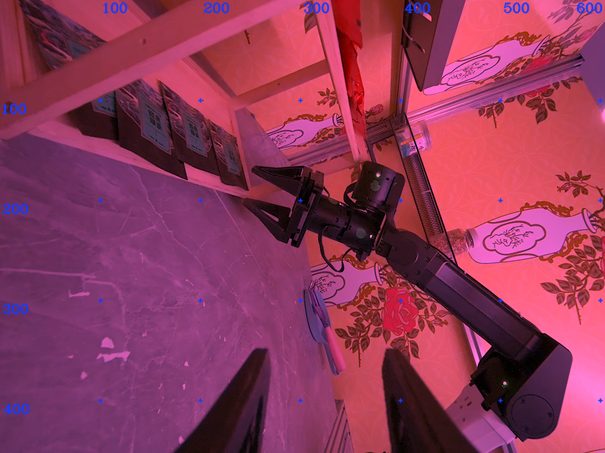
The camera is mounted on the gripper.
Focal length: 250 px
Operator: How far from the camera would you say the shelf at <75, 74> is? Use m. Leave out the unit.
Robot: 0.144
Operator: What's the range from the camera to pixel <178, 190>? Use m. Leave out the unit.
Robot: 0.311
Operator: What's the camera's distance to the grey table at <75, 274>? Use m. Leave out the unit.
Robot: 0.191
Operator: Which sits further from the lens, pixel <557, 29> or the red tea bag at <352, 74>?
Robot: pixel <557, 29>
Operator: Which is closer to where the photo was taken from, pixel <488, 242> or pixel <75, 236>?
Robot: pixel <75, 236>
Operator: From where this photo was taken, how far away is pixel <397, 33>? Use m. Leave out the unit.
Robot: 0.531
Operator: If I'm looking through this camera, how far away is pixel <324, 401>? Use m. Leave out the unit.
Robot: 0.604
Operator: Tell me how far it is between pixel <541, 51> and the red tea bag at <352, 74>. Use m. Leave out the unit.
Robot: 0.873
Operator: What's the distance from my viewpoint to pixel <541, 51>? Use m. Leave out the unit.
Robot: 0.658
